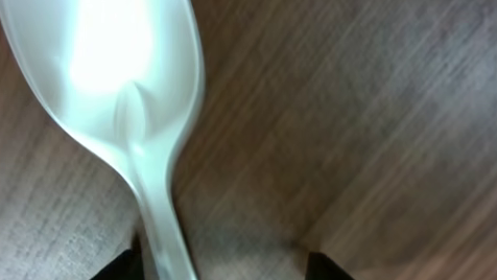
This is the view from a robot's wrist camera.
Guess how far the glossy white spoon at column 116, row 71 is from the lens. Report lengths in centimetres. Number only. 7.9
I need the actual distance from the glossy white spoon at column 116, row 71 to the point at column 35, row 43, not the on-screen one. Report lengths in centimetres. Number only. 2.0
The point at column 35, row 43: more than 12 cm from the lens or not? nope
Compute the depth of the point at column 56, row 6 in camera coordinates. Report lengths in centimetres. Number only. 7.4
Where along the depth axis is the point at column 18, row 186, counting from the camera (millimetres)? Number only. 85
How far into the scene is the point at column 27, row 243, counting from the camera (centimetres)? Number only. 8.9
